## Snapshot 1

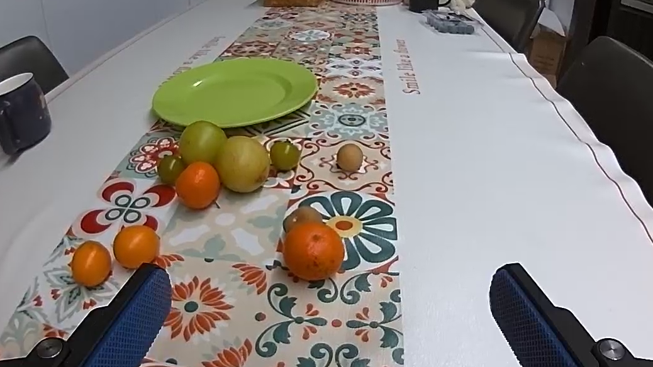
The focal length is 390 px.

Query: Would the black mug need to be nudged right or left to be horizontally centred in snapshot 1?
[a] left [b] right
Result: [b]
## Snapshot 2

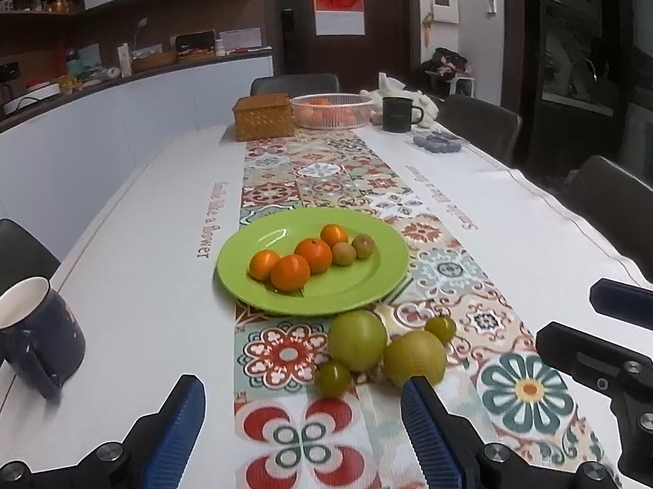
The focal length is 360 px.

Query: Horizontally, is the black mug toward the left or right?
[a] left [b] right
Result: [a]
